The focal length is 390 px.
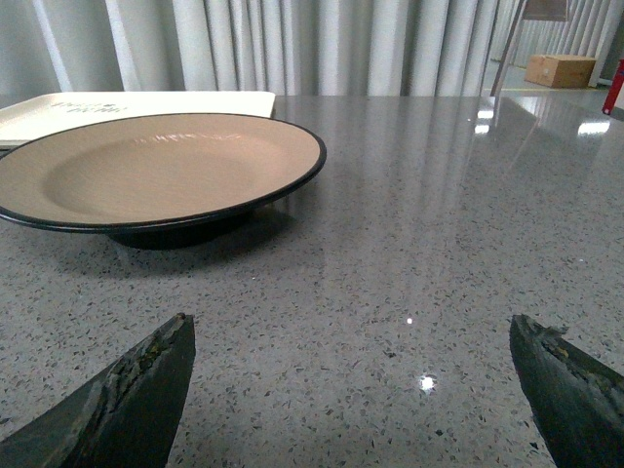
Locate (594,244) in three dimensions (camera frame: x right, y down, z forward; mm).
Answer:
(194, 4, 265)

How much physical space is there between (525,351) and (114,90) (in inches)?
32.27

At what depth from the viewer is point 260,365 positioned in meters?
0.175

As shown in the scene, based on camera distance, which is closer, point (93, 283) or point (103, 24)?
point (93, 283)

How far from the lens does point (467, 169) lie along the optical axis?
38.9 centimetres

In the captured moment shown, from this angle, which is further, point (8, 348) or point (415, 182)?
point (415, 182)

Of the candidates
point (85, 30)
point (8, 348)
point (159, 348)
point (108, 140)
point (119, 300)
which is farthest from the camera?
point (85, 30)

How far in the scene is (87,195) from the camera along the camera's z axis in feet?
0.919

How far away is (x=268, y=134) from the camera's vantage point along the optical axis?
333 mm

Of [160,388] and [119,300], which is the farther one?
[119,300]

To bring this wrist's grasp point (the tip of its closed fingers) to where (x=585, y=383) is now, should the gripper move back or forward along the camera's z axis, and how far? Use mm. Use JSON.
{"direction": "back", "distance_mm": 26}

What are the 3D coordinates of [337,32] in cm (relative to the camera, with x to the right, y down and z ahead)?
(4.3, -34.4, 64.4)

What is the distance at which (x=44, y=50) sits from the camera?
69.3cm

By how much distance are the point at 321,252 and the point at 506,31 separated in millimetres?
703

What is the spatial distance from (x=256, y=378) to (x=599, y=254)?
0.773 ft

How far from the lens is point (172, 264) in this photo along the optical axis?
24.3 centimetres

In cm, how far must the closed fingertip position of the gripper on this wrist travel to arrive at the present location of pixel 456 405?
8.9

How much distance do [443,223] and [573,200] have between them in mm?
131

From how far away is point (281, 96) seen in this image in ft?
2.271

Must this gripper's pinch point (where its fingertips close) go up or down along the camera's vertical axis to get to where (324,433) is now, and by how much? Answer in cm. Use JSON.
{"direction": "down", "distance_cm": 5.2}

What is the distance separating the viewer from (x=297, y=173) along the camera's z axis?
262 millimetres

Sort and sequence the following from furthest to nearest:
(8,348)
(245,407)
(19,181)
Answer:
(19,181) → (8,348) → (245,407)

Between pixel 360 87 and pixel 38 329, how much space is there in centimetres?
65.7

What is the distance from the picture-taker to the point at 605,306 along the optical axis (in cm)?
21.0

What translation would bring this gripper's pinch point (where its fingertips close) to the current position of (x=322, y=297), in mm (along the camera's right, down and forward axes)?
(-2, 10, 116)

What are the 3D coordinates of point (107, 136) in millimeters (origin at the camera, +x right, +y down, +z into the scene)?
(-174, -87, 329)

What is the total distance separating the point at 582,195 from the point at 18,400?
41.2cm
